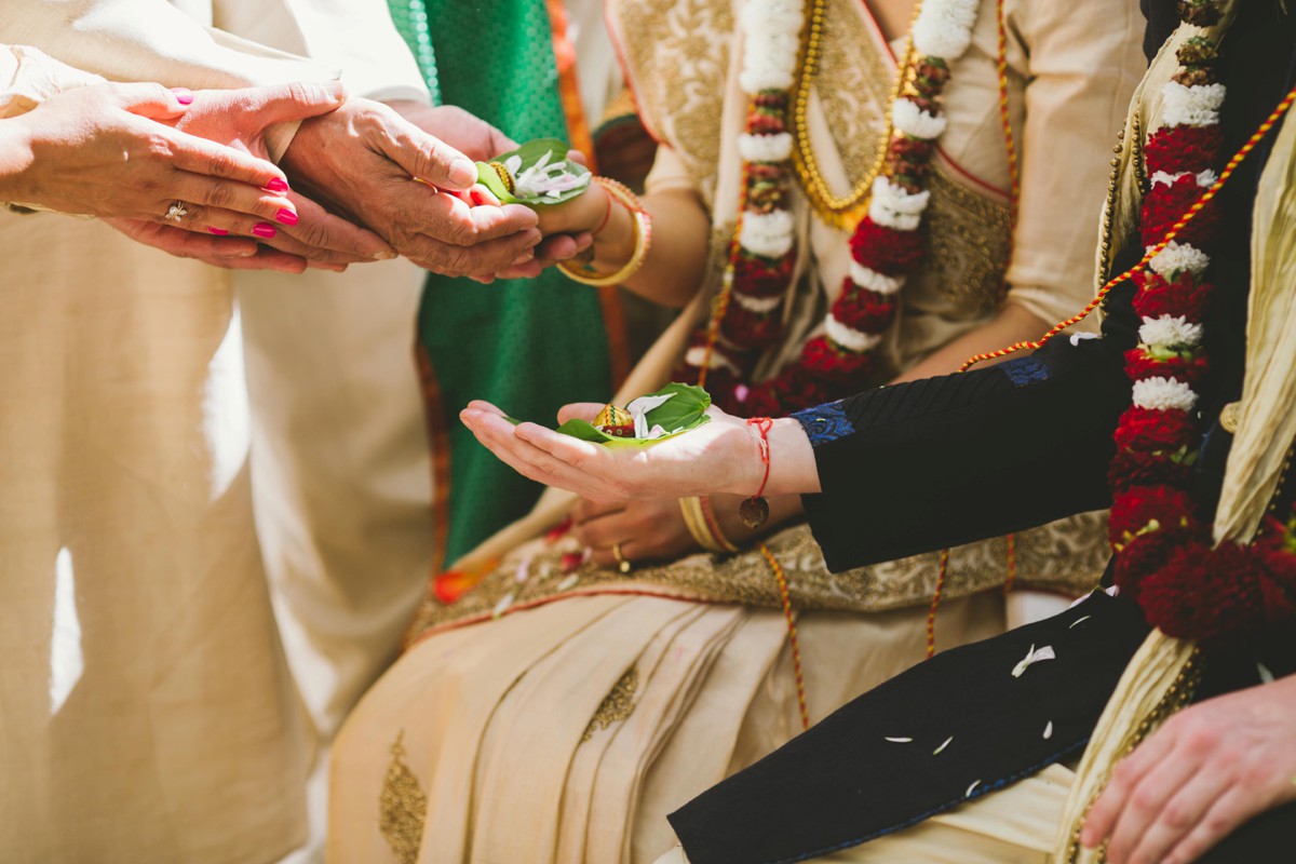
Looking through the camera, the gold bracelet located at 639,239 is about 1197 millimeters away.
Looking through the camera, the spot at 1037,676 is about 903 millimeters away.
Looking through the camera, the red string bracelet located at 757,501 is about 957 millimeters away.
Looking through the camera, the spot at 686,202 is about 1265 millimeters away.
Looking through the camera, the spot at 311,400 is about 1331 millimeters away.
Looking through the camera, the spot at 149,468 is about 1198 millimeters away.
